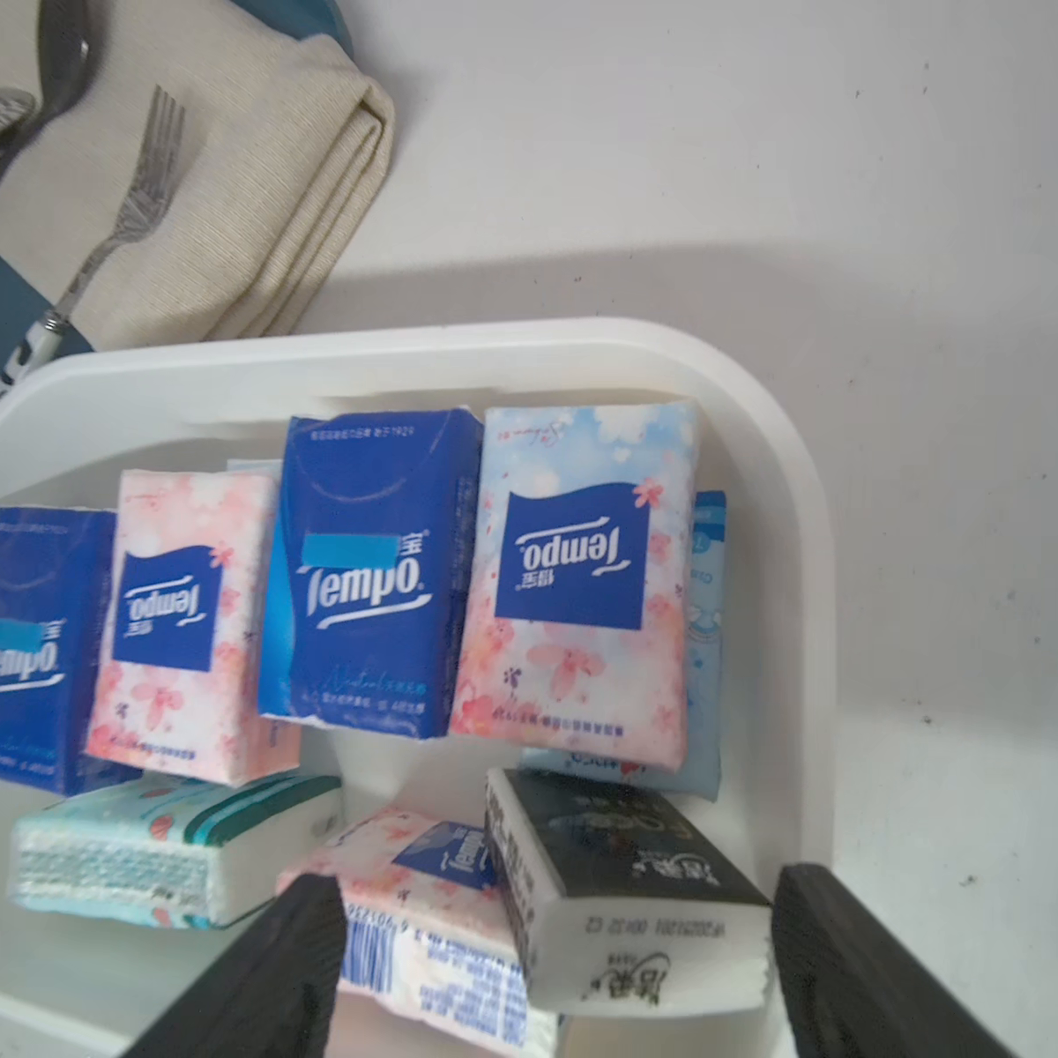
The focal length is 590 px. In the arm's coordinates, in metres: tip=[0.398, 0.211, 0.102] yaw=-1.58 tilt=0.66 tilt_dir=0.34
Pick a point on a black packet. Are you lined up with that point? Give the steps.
Black packet: at (619, 861)
Going straight down, the gripper lands at: (556, 857)
Offset right in the image ~ 0.010 m
Offset up in the image ~ -0.003 m
Image right, in the arm's axes = (cos(yaw), sin(yaw)) = (cos(-1.58), sin(-1.58)) = (-0.009, -1.000)
Image up, in the arm's axes = (-sin(yaw), cos(yaw)) = (1.000, -0.009)
Move = offset right * image right + offset up * image up = 0.010 * (-0.009, -1.000) + (-0.003) * (1.000, -0.009) = (-0.003, -0.010) m
Goal = tip + move = (0.398, 0.211) + (-0.003, -0.010) = (0.395, 0.201) m
Distance to move = sqrt((-0.003)**2 + (-0.010)**2) = 0.010 m
Lined up (within 0.02 m)? 0.010 < 0.02, so yes
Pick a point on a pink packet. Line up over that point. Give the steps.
Pink packet: at (409, 880)
Going straight down, the gripper lands at: (556, 857)
Offset right in the image ~ -0.042 m
Offset up in the image ~ -0.018 m
Image right, in the arm's axes = (cos(yaw), sin(yaw)) = (cos(-1.58), sin(-1.58)) = (-0.009, -1.000)
Image up, in the arm's axes = (-sin(yaw), cos(yaw)) = (1.000, -0.009)
Move = offset right * image right + offset up * image up = -0.042 * (-0.009, -1.000) + (-0.018) * (1.000, -0.009) = (-0.018, 0.042) m
Goal = tip + move = (0.398, 0.211) + (-0.018, 0.042) = (0.380, 0.253) m
Distance to move = sqrt((-0.018)**2 + 0.042**2) = 0.046 m
Lined up already (within 0.02 m)? 0.046 >= 0.02, so no
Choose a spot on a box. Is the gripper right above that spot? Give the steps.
Box: at (364, 346)
Going straight down, the gripper lands at: (556, 857)
Offset right in the image ~ -0.049 m
Offset up in the image ~ 0.102 m
Image right, in the arm's axes = (cos(yaw), sin(yaw)) = (cos(-1.58), sin(-1.58)) = (-0.009, -1.000)
Image up, in the arm's axes = (-sin(yaw), cos(yaw)) = (1.000, -0.009)
Move = offset right * image right + offset up * image up = -0.049 * (-0.009, -1.000) + 0.102 * (1.000, -0.009) = (0.102, 0.048) m
Goal = tip + move = (0.398, 0.211) + (0.102, 0.048) = (0.500, 0.259) m
Distance to move = sqrt(0.102**2 + 0.048**2) = 0.113 m
Lined up (within 0.02 m)? 0.113 >= 0.02, so no
